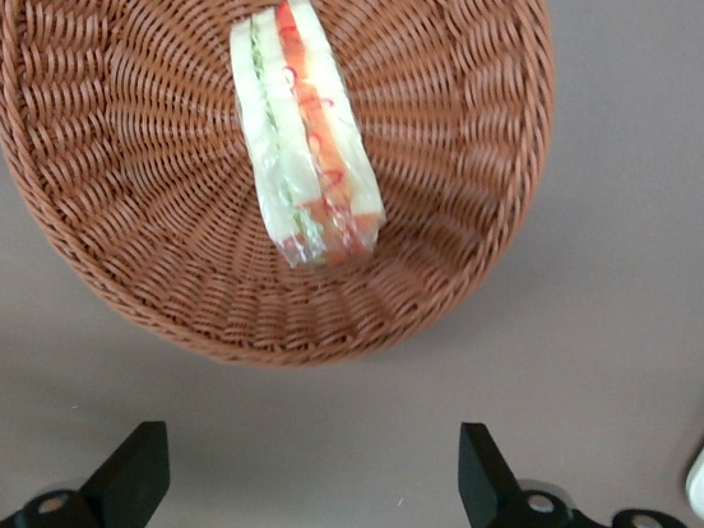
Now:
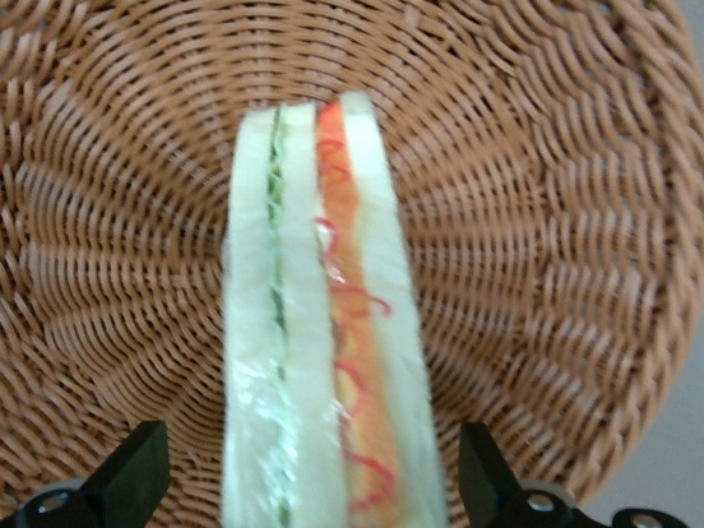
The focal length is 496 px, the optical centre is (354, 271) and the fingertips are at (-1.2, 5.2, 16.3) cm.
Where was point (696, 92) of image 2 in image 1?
out of view
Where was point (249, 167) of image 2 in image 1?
[240, 55]
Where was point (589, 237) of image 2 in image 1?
[479, 46]
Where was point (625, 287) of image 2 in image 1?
[506, 70]
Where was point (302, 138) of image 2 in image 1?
[268, 29]
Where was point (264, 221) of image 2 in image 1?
[254, 78]
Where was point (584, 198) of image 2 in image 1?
[468, 19]
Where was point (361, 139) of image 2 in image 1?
[303, 18]
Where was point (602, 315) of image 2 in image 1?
[499, 97]
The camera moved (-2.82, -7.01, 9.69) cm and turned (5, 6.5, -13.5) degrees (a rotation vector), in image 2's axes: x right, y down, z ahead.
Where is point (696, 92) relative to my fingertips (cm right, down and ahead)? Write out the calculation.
Same point in image 1: out of view, so can't triangulate
Depth: about 14.8 cm
Right of the camera = (x - centre x) * depth / focal length = (696 - 354) * 14.8 / 496 = 10.2 cm
Down from the camera = (y - centre y) * depth / focal length = (92 - 271) * 14.8 / 496 = -5.3 cm
Offset = (right, down, depth) - fingertips = (10.2, -5.3, 14.8) - (-1.2, 5.2, 16.3) = (11.4, -10.5, -1.5) cm
Would closing now pinch that exact spot? no
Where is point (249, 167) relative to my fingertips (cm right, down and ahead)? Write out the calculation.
Same point in image 1: (240, 55)
Lens distortion: small
With the camera's turn undone = (240, 55) rotated by (-5, -6.5, 13.5) degrees = (234, 73)
Shift in y = 73 - 167 = -94 px
Pixels from centre = 73 - 271 = -198 px
Depth = (focal length * move down - pixels from centre * move ahead) / shift = (496 * (-7.01) - (-198) * 9.69) / (-94) = (-3476.96 - (-1918.62)) / (-94) = -1558.34 / (-94) = 16.6 cm
Right of the camera = (x - centre x) * depth / focal length = (249 - 354) * 16.6 / 496 = -3.5 cm
Down from the camera = (y - centre y) * depth / focal length = (167 - 271) * 16.6 / 496 = -3.5 cm
Offset = (right, down, depth) - fingertips = (-3.5, -3.5, 16.6) - (-1.2, 5.2, 16.3) = (-2.3, -8.7, 0.3) cm
Would closing now pinch that exact spot? no
